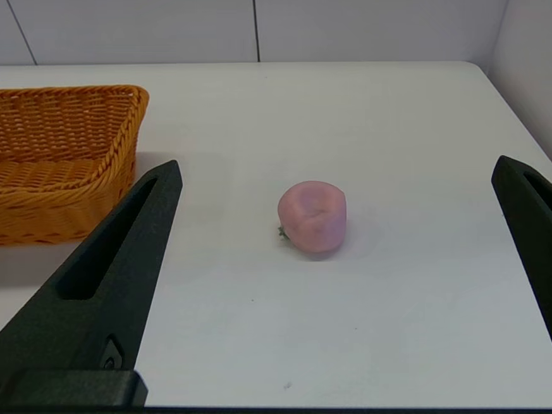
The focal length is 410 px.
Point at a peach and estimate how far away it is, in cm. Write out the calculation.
Pixel: (312, 216)
Edge pixels: (312, 181), (312, 256)
Size in pixels = 256 - 181 = 75 px
Real size: about 6.6 cm
Distance from the camera = focal length * real size / size in pixels = 410 * 6.6 / 75 = 36.1 cm
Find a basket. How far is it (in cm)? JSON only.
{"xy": [14, 161], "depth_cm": 48.1}
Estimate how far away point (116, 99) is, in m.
0.45
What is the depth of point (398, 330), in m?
0.31
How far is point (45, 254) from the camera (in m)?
0.38
